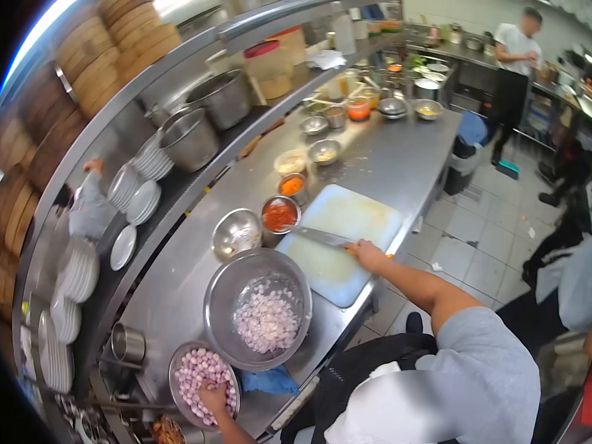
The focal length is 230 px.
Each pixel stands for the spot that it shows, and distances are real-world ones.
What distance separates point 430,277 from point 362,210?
0.392 m

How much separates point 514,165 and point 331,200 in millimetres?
1940

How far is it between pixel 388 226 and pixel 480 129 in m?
1.239

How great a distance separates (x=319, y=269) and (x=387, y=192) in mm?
403

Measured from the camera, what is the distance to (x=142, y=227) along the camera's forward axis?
42.0 centimetres

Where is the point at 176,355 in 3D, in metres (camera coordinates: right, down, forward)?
(-0.443, 0.463, 0.627)

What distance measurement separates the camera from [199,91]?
1.608 feet

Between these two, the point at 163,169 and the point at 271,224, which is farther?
the point at 271,224

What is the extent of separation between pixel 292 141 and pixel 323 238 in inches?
26.96

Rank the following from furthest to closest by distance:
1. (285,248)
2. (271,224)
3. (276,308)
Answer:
(271,224) > (285,248) > (276,308)

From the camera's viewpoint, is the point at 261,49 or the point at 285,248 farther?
the point at 285,248

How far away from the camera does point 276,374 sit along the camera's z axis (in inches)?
23.83

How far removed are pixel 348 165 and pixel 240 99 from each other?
0.585m

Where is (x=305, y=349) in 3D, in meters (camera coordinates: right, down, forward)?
(0.019, 0.417, 0.664)

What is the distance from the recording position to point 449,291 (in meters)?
0.336

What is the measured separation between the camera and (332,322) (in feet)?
2.131

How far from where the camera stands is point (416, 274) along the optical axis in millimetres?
440

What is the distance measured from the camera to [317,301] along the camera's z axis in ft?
2.309

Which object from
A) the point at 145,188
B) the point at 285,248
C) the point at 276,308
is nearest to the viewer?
the point at 145,188

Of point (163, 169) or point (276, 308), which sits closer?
point (163, 169)

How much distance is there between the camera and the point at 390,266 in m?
0.525

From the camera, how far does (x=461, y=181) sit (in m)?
1.485

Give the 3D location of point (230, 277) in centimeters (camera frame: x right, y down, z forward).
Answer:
(-22.8, 18.7, 75.0)
